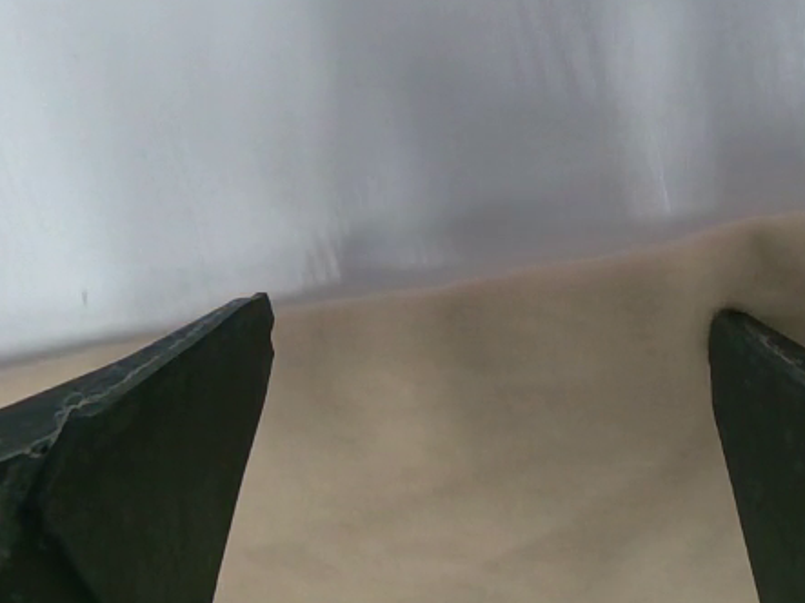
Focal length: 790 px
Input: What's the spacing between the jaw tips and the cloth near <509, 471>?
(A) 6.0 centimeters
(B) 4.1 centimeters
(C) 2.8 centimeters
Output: B
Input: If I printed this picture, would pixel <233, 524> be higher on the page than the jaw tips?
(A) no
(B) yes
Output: A
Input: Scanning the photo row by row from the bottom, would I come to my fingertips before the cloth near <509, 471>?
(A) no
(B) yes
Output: A
